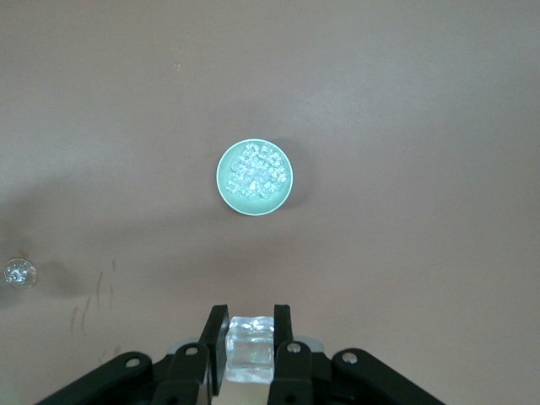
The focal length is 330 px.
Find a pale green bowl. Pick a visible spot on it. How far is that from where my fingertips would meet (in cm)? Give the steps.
Where the fingertips would meet: pixel (250, 322), depth ≈ 16.4 cm
Pale green bowl: pixel (257, 206), depth ≈ 59.8 cm
Forward = object depth − fingertip depth = 59.8 − 16.4 = 43.4 cm
Right of the fingertips ≈ -1.5 cm
Down from the fingertips ≈ -5.5 cm
Distance = √(forward² + right² + down²) = √(43.4² + (-1.5)² + (-5.5)²) = 43.8 cm
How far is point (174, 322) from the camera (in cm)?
68.2
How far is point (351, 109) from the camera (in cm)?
58.7
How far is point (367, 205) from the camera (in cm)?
61.4
